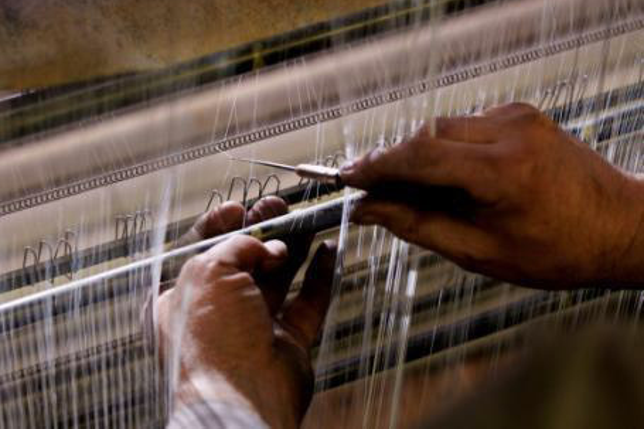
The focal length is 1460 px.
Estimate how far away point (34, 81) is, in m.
0.761
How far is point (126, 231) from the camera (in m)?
0.826
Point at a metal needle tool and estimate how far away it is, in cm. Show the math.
Pixel: (302, 170)
Endpoints: (227, 155), (341, 181)
Apparent size = sqrt((341 - 227)^2 + (181 - 155)^2) = 117 px
Actual size: about 6.3 cm
Depth = focal length * actual size / apparent size = 1460 * 6.3 / 117 = 78.6 cm
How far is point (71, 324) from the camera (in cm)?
82.4
